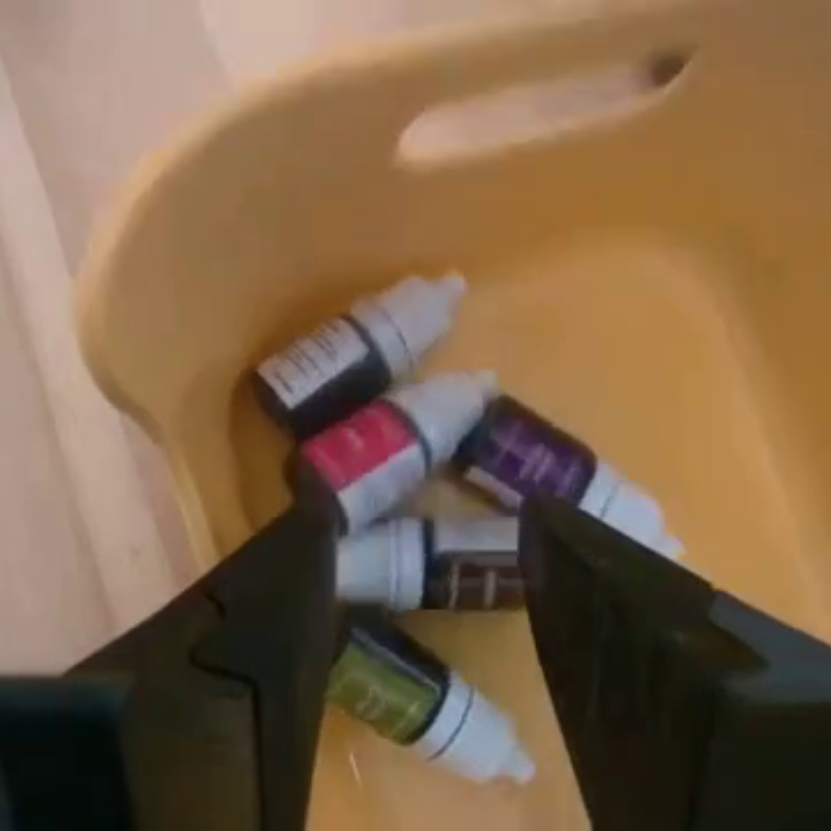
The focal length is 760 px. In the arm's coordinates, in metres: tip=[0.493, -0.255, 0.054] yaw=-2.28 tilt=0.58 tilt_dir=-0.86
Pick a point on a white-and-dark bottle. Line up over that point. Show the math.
White-and-dark bottle: at (418, 562)
Spot straight below the gripper: (386, 550)
Gap right in the picture ≈ 0.006 m
Gap up in the picture ≈ -0.003 m
Picture right, in the arm's axes = (cos(yaw), sin(yaw)) = (cos(-2.28), sin(-2.28)) = (-0.651, -0.759)
Picture up, in the arm's axes = (-sin(yaw), cos(yaw)) = (0.759, -0.651)
Move = gap right × picture right + gap up × picture up = 0.006 × (-0.651, -0.759) + (-0.003) × (0.759, -0.651) = (-0.006, -0.003) m
Target = tip + move = (0.493, -0.255) + (-0.006, -0.003) = (0.487, -0.258) m
Distance to move = √((-0.006)² + (-0.003)²) = 0.007 m
Already lined up (within 0.02 m)? 0.007 < 0.02, so yes
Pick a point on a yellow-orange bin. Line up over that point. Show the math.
Yellow-orange bin: at (813, 347)
Spot straight below the gripper: (386, 550)
Gap right in the picture ≈ 0.089 m
Gap up in the picture ≈ 0.042 m
Picture right, in the arm's axes = (cos(yaw), sin(yaw)) = (cos(-2.28), sin(-2.28)) = (-0.651, -0.759)
Picture up, in the arm's axes = (-sin(yaw), cos(yaw)) = (0.759, -0.651)
Move = gap right × picture right + gap up × picture up = 0.089 × (-0.651, -0.759) + 0.042 × (0.759, -0.651) = (-0.026, -0.095) m
Target = tip + move = (0.493, -0.255) + (-0.026, -0.095) = (0.467, -0.350) m
Distance to move = √((-0.026)² + (-0.095)²) = 0.098 m
Already lined up (within 0.02 m)? 0.098 ≥ 0.02, so no
